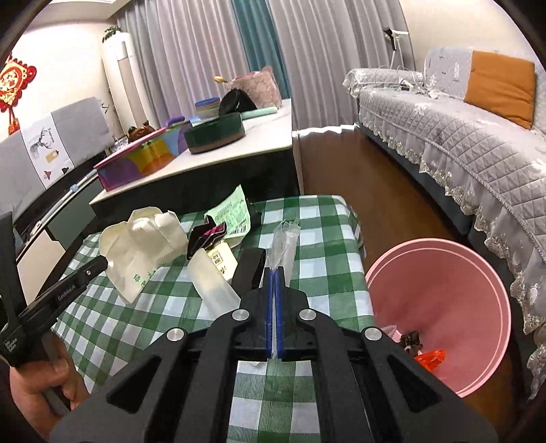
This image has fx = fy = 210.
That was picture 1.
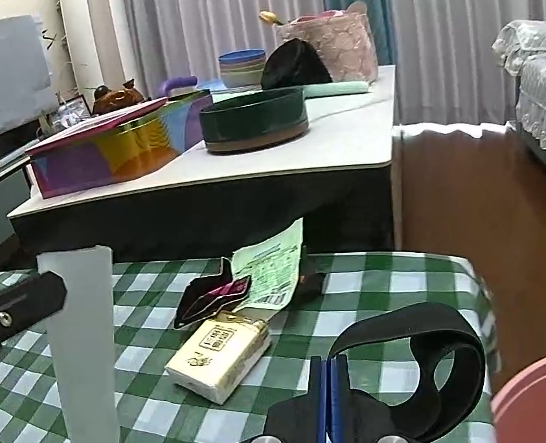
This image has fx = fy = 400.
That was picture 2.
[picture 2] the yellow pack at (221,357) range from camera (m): 0.276
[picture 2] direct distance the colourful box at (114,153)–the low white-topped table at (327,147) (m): 0.272
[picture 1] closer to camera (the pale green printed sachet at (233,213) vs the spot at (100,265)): spot at (100,265)
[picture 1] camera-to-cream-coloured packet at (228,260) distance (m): 0.249
